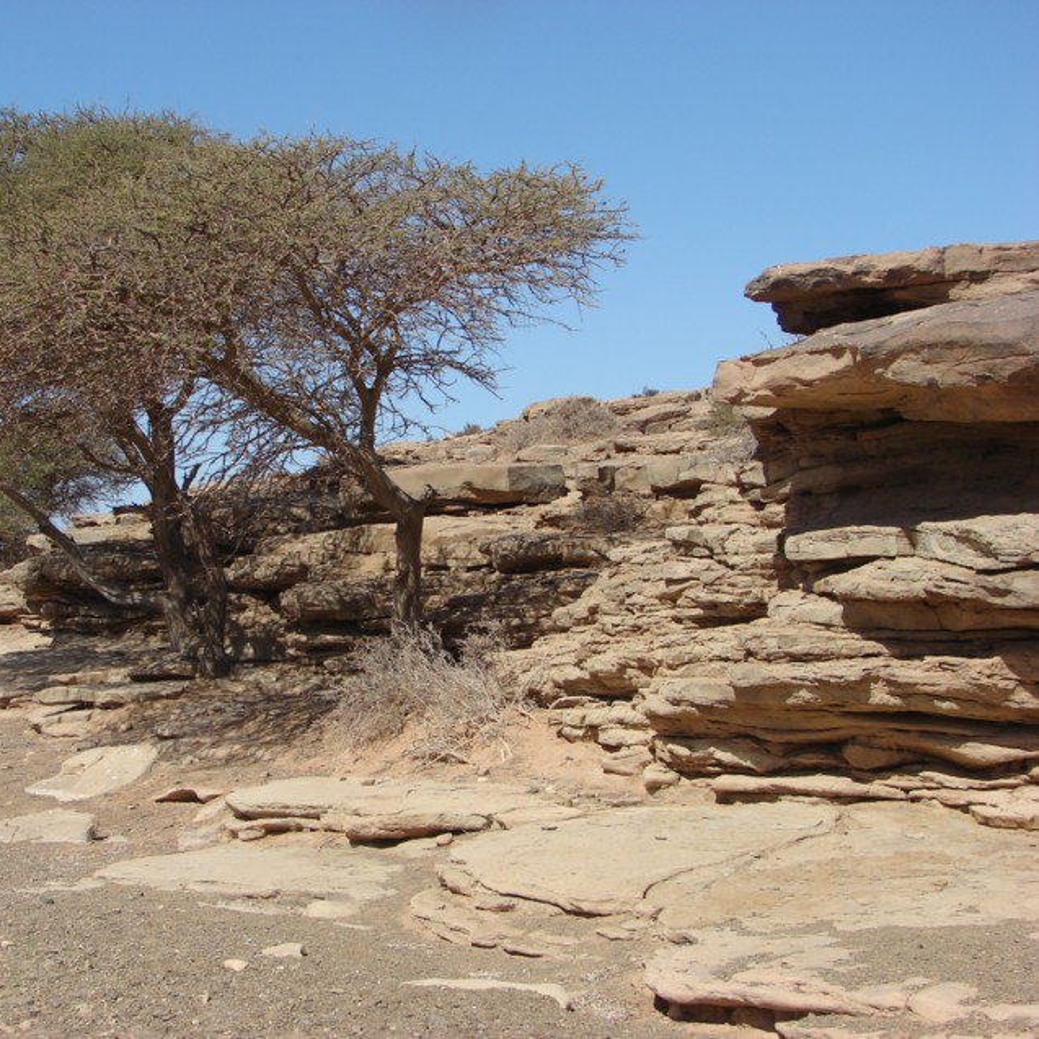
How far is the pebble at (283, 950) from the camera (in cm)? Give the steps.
Edge pixels: (260, 951), (306, 951)
Actual size ≈ 20.7 cm
Size in pixels = 306 - 260 = 46 px
Focal length ≈ 1270 px
Depth = focal length * actual size / size in pixels = 1270 * 20.7 / 46 = 571.5 cm
